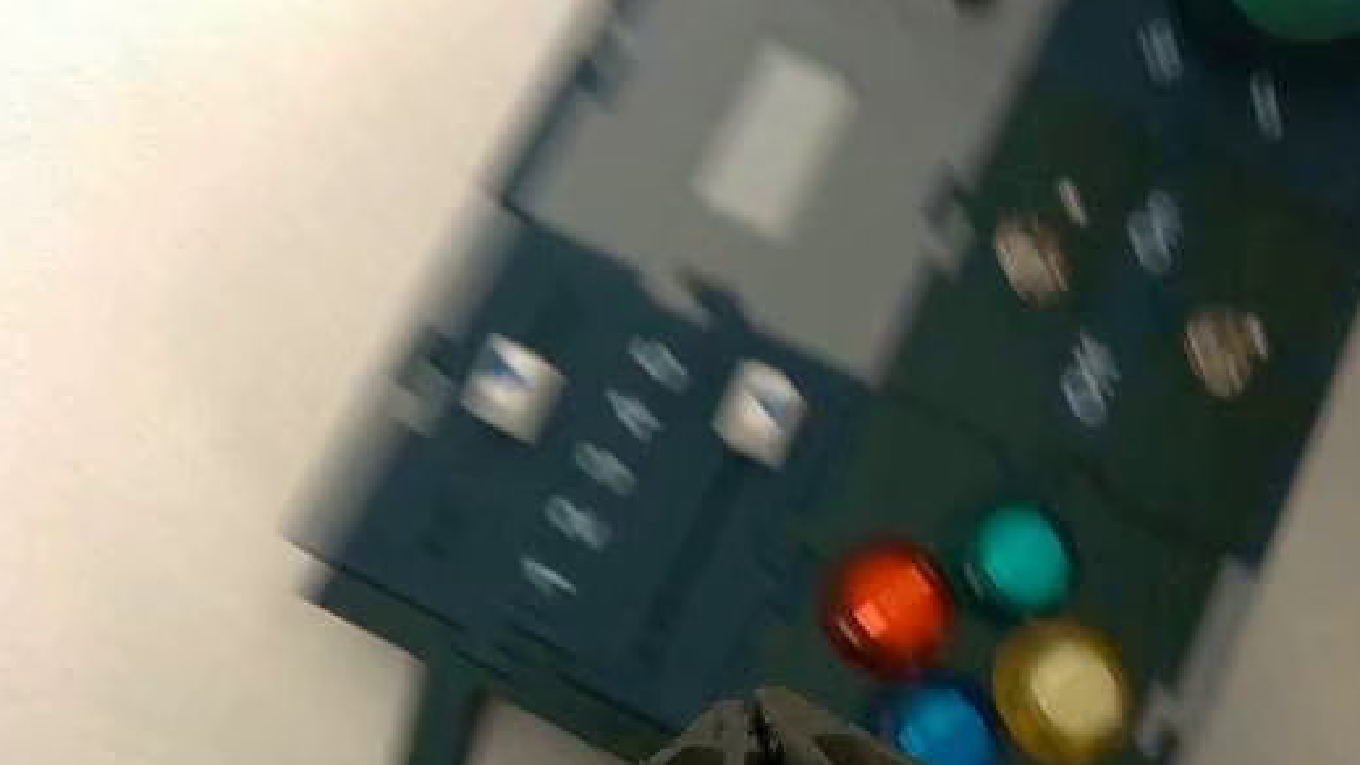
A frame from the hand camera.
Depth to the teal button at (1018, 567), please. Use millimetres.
I'd estimate 271 mm.
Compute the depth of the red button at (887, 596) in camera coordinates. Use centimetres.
The camera is 26.7 cm from the red button at (887, 596).
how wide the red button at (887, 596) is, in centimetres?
About 2.9 cm across.
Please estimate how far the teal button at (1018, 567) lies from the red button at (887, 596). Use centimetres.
It comes to 3.3 cm.
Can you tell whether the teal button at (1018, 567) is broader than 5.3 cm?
Nope.
